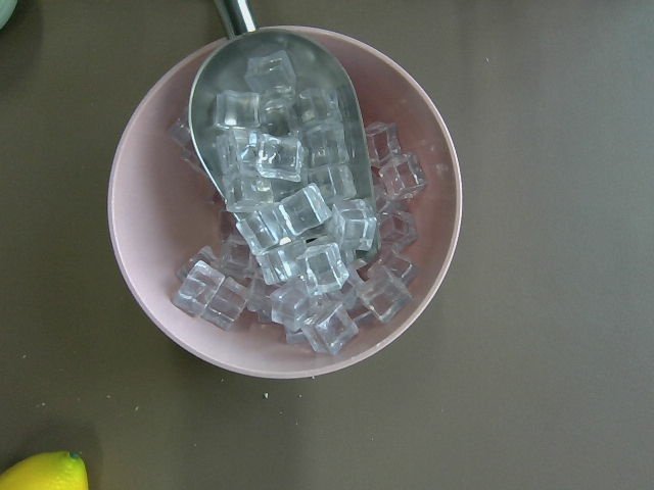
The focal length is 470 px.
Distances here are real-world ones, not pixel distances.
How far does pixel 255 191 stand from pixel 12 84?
0.856ft

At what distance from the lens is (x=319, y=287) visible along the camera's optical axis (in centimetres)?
26.4

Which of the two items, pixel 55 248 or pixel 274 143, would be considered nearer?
pixel 274 143

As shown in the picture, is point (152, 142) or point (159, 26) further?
point (159, 26)

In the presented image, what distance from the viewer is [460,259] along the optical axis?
0.353 meters

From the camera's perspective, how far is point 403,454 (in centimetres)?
34.4

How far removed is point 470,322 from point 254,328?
6.20 inches

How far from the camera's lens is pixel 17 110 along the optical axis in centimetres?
38.0

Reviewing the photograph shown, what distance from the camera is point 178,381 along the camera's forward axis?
1.170ft

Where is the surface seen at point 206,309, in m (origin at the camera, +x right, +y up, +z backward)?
(-0.075, -0.041, -0.294)

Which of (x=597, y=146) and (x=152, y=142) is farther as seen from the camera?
(x=597, y=146)

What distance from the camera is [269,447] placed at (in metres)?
0.349

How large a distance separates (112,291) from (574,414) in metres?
0.356

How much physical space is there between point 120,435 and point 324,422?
0.508 ft

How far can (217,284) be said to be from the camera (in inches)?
11.64

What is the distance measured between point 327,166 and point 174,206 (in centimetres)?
11.4

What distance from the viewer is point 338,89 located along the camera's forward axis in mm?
269

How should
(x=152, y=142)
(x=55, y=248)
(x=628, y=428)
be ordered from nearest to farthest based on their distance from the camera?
1. (x=152, y=142)
2. (x=628, y=428)
3. (x=55, y=248)

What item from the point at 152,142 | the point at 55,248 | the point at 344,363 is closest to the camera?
the point at 344,363

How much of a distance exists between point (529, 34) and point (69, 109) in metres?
0.367

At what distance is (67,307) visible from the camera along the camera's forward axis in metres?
0.366

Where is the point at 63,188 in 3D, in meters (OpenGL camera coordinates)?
(-0.209, 0.044, -0.373)

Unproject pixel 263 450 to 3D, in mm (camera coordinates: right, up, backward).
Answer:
(-48, -154, -350)
